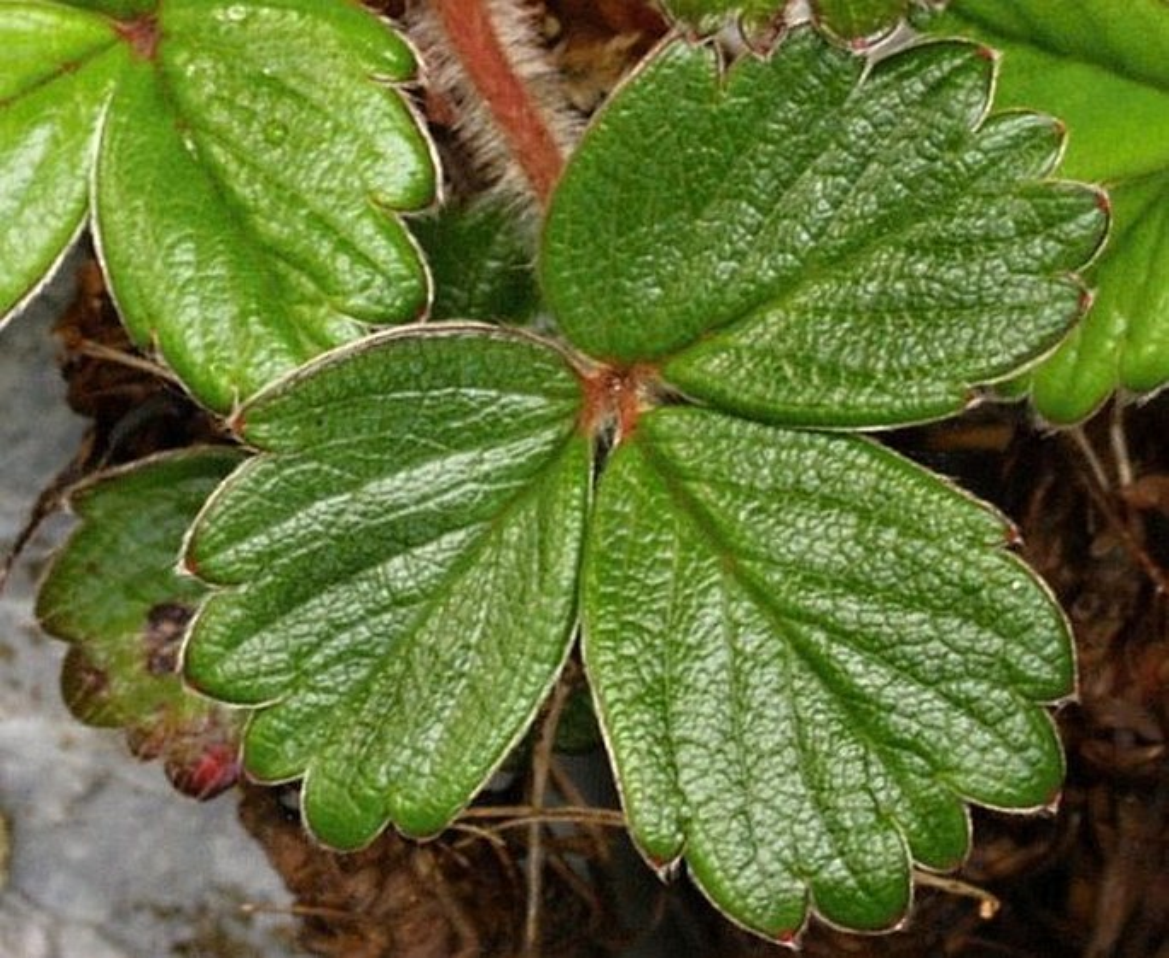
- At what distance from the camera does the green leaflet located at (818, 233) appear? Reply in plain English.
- Seen from the camera, the green leaflet located at (818, 233) lies at a depth of 14.3cm.
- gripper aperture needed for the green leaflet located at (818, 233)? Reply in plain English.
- The green leaflet located at (818, 233) is approximately 1.9cm in width.
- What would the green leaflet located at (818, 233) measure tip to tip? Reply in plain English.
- The maximum extent of the green leaflet located at (818, 233) is roughly 2.8cm.
